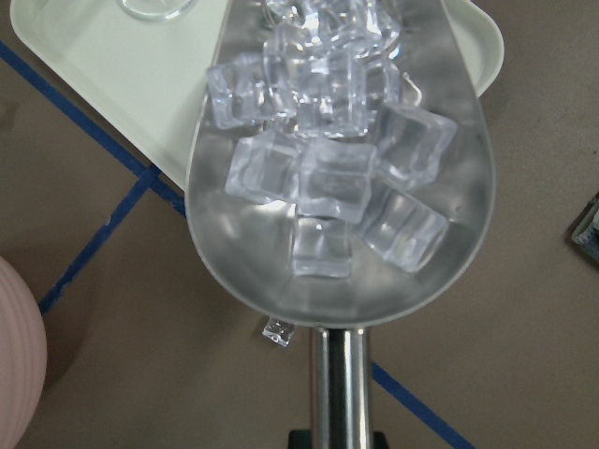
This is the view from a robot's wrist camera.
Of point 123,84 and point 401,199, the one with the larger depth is point 123,84.
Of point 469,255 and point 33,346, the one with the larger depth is point 33,346.
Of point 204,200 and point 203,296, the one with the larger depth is point 203,296.
